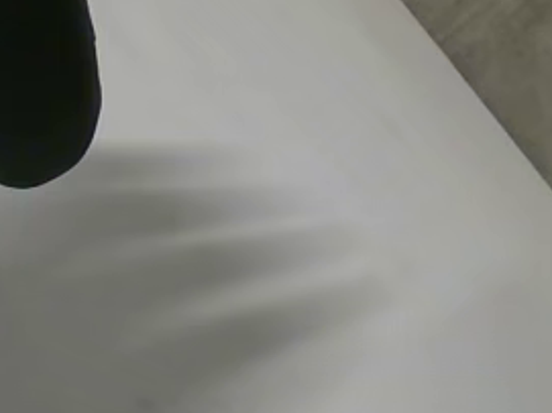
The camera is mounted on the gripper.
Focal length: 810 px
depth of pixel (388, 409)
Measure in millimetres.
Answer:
About 268 millimetres.
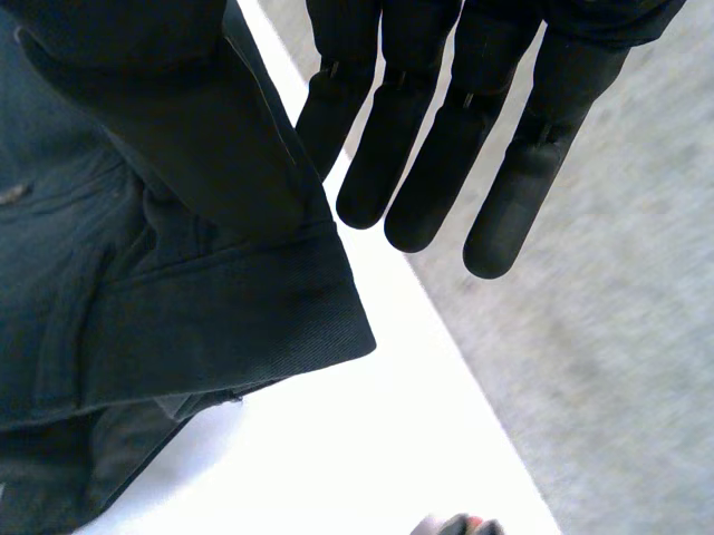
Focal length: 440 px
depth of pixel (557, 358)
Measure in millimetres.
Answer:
About 635 millimetres.
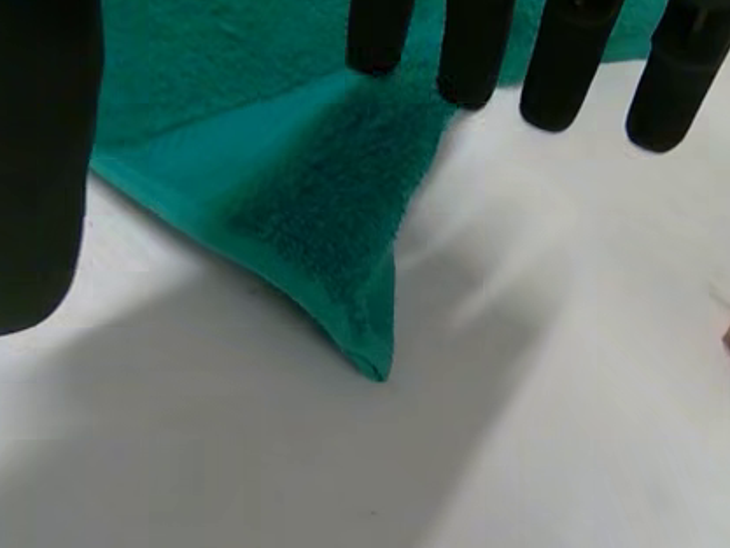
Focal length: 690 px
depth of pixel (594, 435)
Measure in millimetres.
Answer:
About 198 millimetres.
